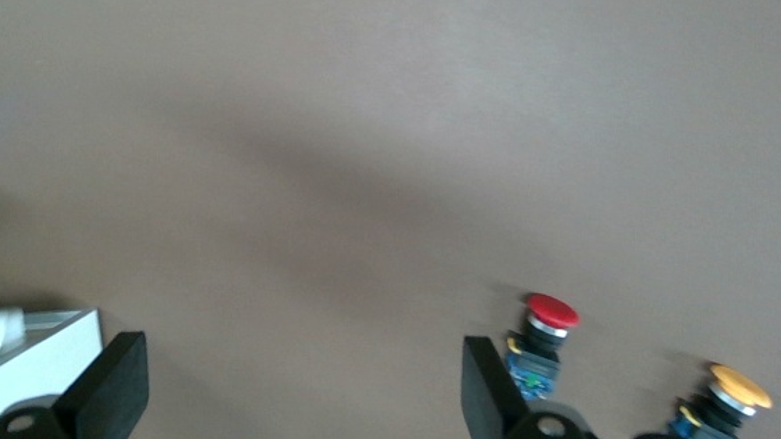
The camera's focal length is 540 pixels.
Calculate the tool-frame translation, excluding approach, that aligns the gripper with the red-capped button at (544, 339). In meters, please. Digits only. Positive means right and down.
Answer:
(0.16, 0.11)
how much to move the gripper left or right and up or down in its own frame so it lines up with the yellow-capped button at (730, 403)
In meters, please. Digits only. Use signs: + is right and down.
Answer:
(0.30, 0.15)
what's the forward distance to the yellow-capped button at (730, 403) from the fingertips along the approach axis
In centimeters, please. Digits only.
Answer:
21
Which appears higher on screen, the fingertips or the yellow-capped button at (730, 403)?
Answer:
the fingertips
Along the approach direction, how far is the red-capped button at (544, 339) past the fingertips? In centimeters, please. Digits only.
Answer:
23
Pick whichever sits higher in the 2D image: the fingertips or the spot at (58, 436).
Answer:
the fingertips
